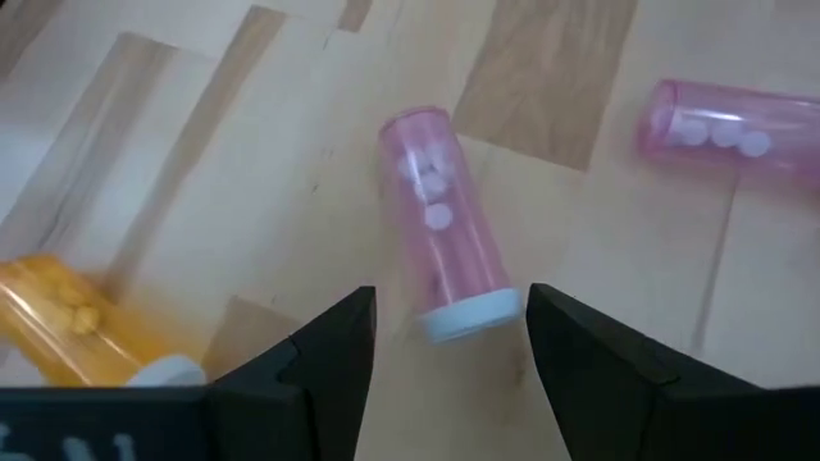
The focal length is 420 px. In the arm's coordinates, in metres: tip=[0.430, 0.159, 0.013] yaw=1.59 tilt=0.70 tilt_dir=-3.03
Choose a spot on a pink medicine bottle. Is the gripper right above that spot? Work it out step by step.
Pink medicine bottle: pixel (440, 243)
Going straight down, the gripper lands at: (456, 305)
Error right in the picture ≈ -0.004 m
Error up in the picture ≈ 0.019 m
Picture right, in the arm's axes = (cos(yaw), sin(yaw)) = (cos(1.59), sin(1.59)) = (-0.019, 1.000)
Picture up, in the arm's axes = (-sin(yaw), cos(yaw)) = (-1.000, -0.019)
Move = error right · picture right + error up · picture up = -0.004 · (-0.019, 1.000) + 0.019 · (-1.000, -0.019) = (-0.019, -0.004) m
New position = tip + move = (0.430, 0.159) + (-0.019, -0.004) = (0.411, 0.155) m
Length of the move = √((-0.019)² + (-0.004)²) = 0.019 m
Lined up (within 0.02 m)? 0.019 < 0.02, so yes
